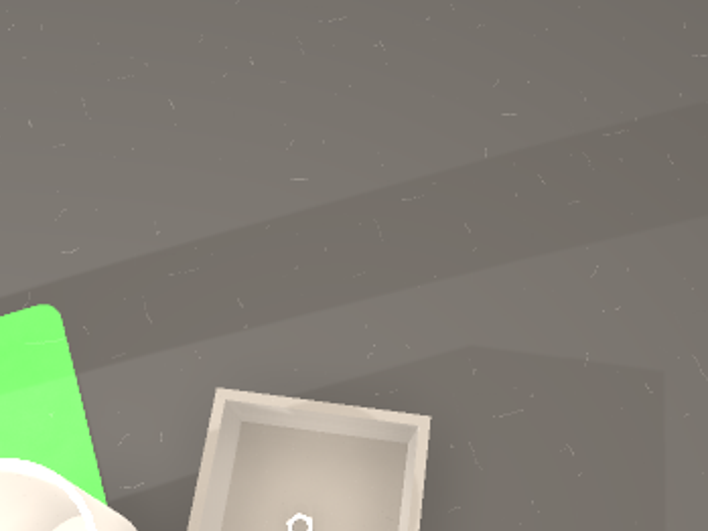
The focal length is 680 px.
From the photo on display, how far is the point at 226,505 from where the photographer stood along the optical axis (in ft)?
1.19

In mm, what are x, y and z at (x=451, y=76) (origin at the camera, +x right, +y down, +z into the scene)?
(68, -130, 483)

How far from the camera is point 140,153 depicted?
1.489ft

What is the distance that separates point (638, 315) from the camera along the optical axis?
0.41 meters

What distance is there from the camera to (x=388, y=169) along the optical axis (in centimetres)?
45.3

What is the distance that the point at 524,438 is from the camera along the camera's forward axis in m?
0.38

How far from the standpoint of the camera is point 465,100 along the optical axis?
0.47m

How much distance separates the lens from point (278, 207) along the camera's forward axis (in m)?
0.44

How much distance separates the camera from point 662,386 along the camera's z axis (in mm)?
397

